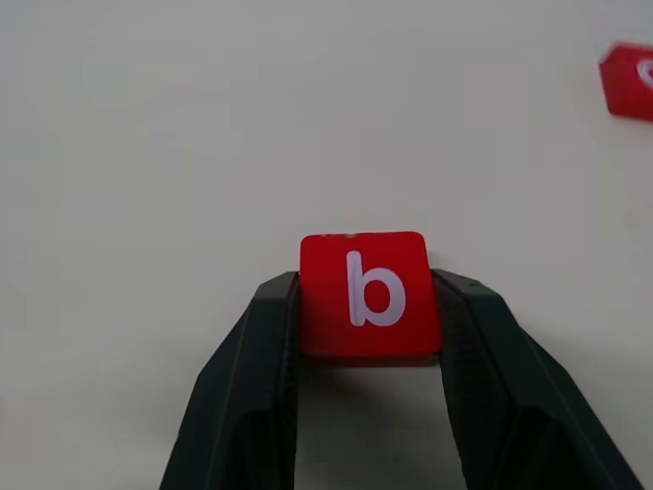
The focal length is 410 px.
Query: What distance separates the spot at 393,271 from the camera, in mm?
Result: approximately 91 millimeters
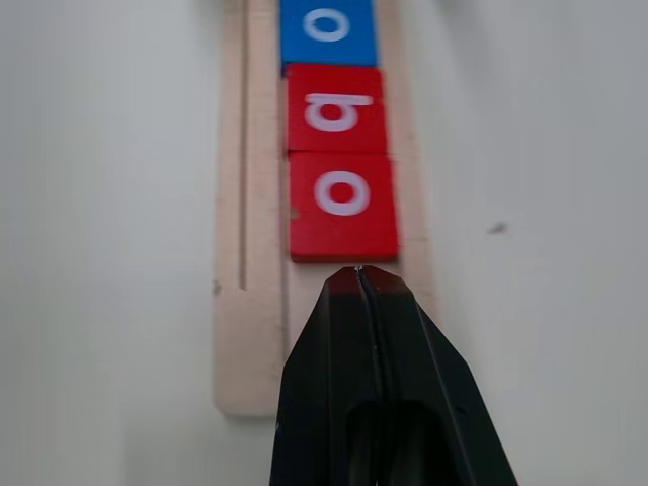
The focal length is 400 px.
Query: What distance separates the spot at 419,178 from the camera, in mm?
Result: approximately 114 millimeters
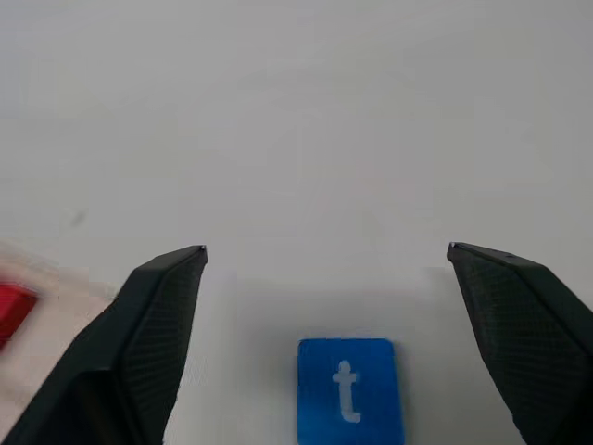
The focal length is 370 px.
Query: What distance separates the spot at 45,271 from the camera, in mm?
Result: approximately 142 millimeters
